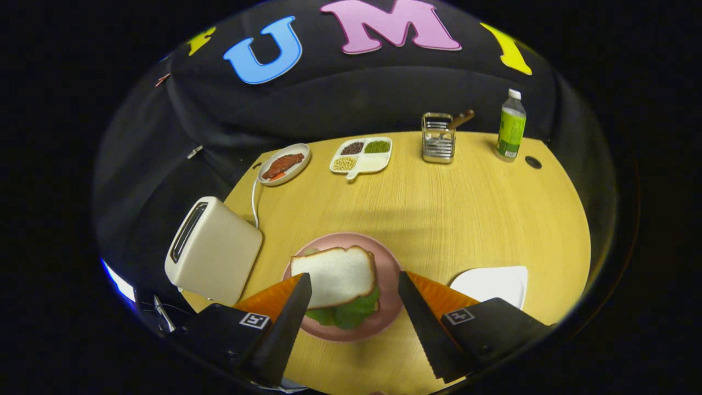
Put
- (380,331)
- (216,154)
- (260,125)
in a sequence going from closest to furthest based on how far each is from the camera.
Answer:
(380,331)
(260,125)
(216,154)

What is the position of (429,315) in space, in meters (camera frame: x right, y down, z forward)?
(0.041, 0.073, 0.078)

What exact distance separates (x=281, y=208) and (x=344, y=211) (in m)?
0.178

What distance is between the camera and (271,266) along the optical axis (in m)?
0.321

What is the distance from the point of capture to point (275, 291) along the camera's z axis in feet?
0.352

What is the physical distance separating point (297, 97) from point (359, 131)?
0.274m

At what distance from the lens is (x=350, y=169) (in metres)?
0.435

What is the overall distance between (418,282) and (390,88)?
22.52 inches

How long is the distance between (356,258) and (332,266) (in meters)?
0.040

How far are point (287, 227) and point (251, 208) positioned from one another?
18.3 cm

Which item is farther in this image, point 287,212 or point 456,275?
point 287,212

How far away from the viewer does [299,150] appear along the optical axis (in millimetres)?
590

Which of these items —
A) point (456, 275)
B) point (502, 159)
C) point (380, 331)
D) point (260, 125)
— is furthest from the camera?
point (260, 125)

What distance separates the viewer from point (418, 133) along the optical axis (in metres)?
0.504

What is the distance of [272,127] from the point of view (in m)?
0.634

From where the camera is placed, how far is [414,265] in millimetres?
258

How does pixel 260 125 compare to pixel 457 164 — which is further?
pixel 260 125

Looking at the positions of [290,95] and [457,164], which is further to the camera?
[290,95]

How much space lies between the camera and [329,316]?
21.4 centimetres

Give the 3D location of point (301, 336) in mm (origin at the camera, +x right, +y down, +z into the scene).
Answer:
(-91, 250, 210)

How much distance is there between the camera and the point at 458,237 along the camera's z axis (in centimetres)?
26.2

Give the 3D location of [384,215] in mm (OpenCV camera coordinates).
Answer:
(53, 23, 340)

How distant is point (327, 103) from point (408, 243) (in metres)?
0.555
